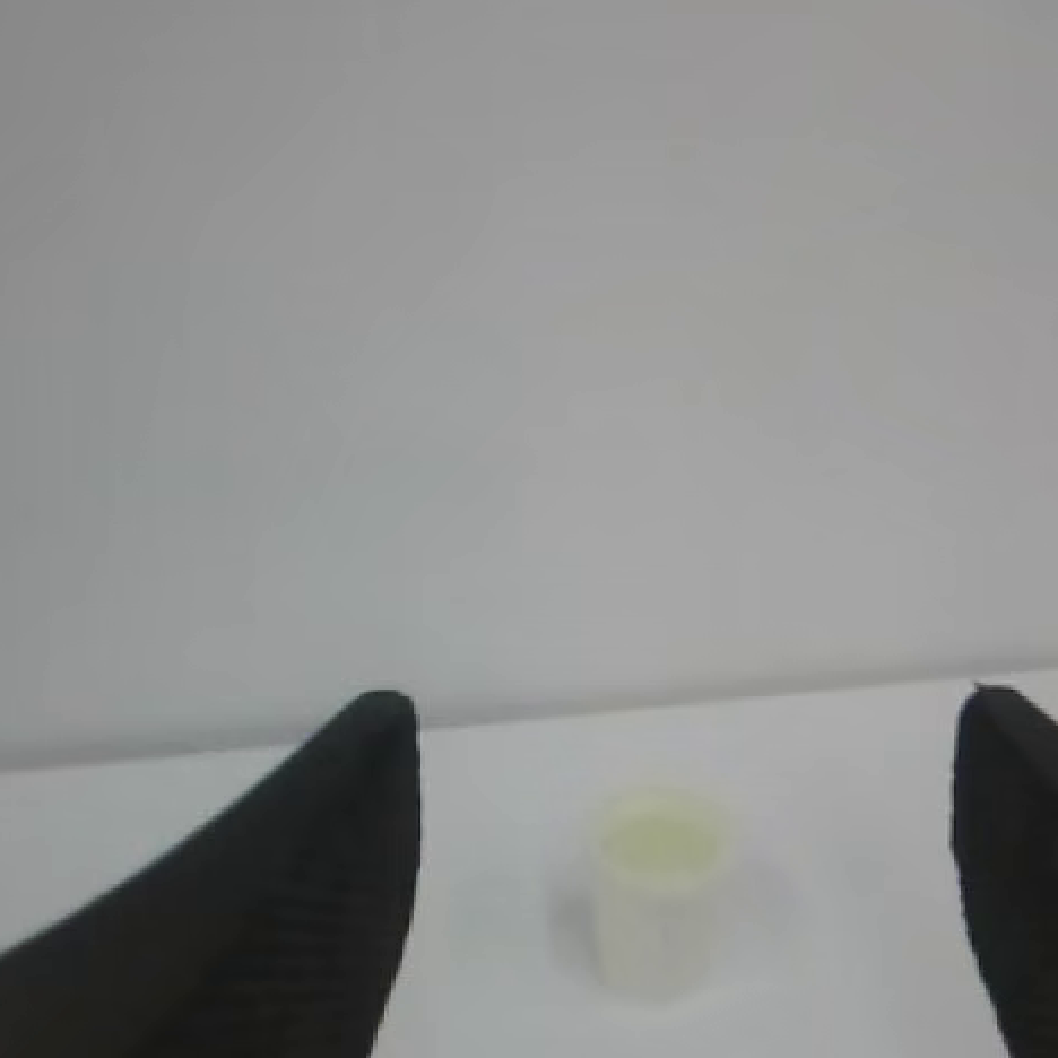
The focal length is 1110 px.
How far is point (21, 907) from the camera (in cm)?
55.7
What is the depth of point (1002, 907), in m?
0.097
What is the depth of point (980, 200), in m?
0.629
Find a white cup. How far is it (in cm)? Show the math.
Location: (658, 844)
Edge pixels: (595, 895), (717, 895)
Size in pixels = 717 - 595 = 122 px
Actual size ≈ 5.6 cm
Distance from the camera = focal length * actual size / size in pixels = 1110 * 5.6 / 122 = 51.0 cm
